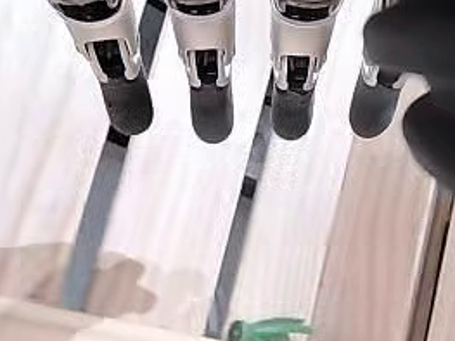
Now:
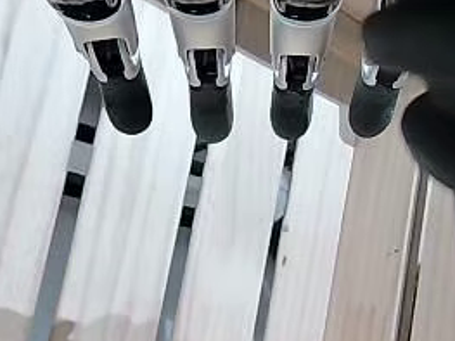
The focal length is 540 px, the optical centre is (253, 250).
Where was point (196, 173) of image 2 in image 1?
out of view
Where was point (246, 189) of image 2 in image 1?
out of view
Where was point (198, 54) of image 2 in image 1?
on the gripper
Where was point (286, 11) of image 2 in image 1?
on the gripper
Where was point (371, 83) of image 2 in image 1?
on the gripper
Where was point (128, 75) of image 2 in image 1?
on the gripper
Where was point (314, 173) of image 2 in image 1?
out of view
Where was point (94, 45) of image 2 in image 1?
on the gripper
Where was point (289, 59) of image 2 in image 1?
on the gripper
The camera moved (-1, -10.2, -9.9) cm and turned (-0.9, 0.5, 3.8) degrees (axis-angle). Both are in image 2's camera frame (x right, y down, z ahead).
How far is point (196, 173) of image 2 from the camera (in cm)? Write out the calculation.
In image 1: out of view, so can't triangulate
Depth by eye ~ 34.3 cm
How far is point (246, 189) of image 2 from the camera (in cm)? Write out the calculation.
In image 1: out of view, so can't triangulate
Depth by eye ~ 36.4 cm
